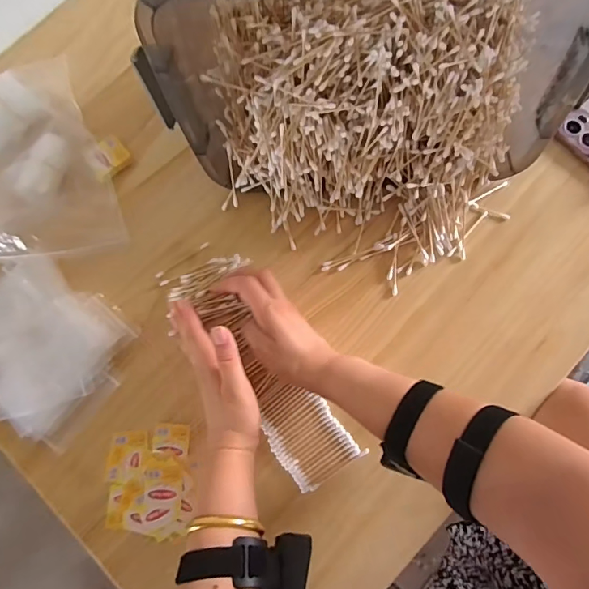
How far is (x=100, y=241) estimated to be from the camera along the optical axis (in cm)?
54.6

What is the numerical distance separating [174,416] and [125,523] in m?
0.116

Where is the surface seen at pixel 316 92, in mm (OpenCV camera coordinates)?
(23, -198, 457)

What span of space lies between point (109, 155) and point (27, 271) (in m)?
0.163

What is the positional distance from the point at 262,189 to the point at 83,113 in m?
0.242

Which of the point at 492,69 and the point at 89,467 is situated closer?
the point at 492,69

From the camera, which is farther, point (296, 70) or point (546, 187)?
point (546, 187)

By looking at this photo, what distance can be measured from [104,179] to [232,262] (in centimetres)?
18.3

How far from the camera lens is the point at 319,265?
0.521 metres

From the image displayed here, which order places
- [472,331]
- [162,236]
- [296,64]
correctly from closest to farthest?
[296,64] → [472,331] → [162,236]

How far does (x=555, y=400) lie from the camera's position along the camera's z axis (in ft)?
1.438

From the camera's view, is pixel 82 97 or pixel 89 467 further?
pixel 82 97

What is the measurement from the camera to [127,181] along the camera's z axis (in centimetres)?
56.2

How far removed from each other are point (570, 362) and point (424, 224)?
8.45 inches

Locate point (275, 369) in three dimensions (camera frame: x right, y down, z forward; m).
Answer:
(-0.017, 0.070, 0.429)

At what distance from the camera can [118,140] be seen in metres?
0.576

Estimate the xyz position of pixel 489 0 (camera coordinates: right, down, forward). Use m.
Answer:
(0.194, -0.291, 0.449)

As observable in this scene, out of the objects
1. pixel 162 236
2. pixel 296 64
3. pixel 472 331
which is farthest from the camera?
pixel 162 236

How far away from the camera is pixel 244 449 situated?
0.402 meters

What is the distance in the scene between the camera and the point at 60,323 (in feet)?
1.699

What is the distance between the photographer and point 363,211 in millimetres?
522

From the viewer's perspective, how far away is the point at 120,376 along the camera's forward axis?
51.3 centimetres

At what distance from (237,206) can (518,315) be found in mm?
341
